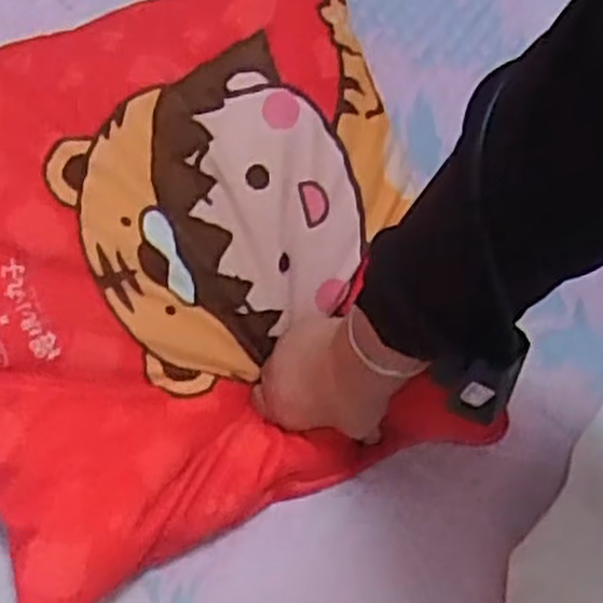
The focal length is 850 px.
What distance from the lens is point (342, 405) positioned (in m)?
0.594

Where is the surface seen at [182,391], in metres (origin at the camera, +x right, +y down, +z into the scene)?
(-0.083, 0.063, 0.595)

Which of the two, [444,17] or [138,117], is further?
[444,17]

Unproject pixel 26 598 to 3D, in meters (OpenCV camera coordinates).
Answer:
(-0.174, 0.188, 0.525)

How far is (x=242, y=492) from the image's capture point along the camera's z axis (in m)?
0.599

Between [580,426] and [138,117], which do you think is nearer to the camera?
[138,117]

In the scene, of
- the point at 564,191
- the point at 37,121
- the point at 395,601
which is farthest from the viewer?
the point at 395,601

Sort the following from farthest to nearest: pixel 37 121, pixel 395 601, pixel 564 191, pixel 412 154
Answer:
pixel 412 154, pixel 395 601, pixel 37 121, pixel 564 191

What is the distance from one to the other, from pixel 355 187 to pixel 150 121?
15.6 centimetres

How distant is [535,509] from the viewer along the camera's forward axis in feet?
2.116

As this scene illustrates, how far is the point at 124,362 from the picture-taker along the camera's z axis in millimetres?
580

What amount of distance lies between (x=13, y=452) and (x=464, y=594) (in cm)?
33.7

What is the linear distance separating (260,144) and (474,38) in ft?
0.888

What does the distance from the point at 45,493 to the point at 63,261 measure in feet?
0.510

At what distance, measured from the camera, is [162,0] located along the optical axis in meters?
0.650

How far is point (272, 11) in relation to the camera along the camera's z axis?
0.630m

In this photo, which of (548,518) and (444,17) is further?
(444,17)

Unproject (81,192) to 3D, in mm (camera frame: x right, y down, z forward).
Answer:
(-149, -74, 570)

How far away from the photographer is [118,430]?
56.9 cm

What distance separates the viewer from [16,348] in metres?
0.564

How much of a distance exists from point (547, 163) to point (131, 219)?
298 millimetres

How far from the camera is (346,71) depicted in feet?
2.130
